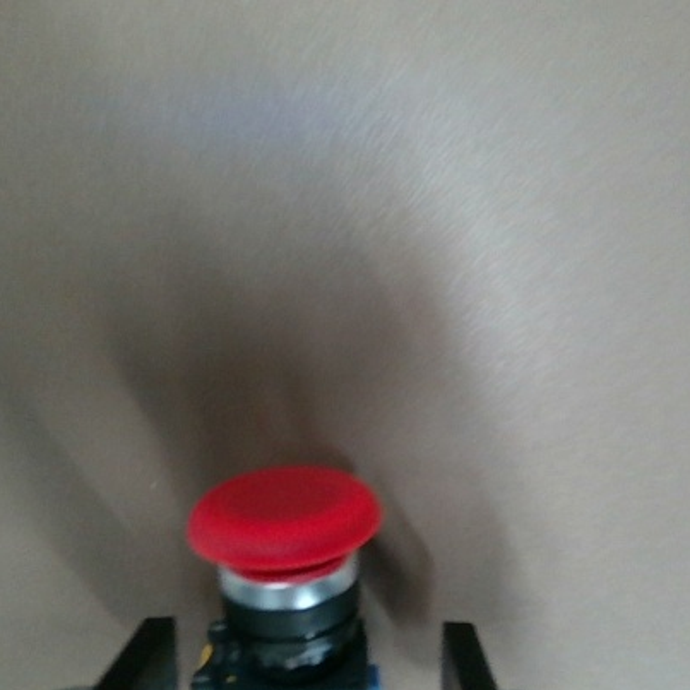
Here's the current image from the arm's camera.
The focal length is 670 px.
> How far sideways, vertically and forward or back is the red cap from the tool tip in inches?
0.2 left, 1.7 up, 1.2 back
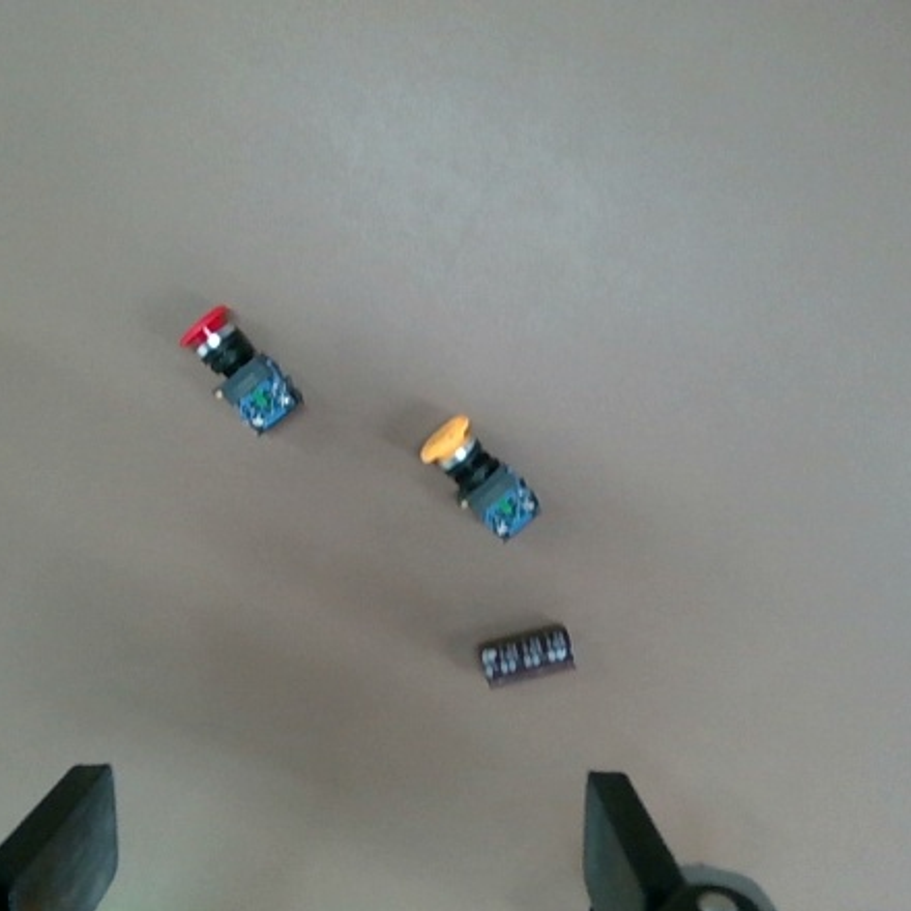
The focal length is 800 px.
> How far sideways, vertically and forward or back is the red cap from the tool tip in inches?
4.0 left, 5.3 up, 13.6 forward
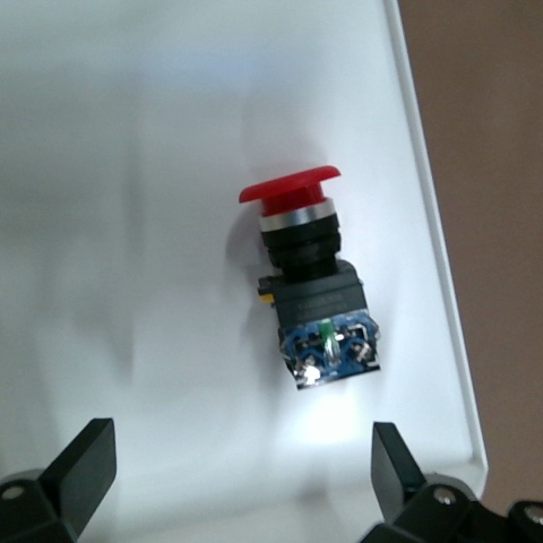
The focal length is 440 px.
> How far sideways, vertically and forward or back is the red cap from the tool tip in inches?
0.6 right, 3.5 up, 0.4 forward
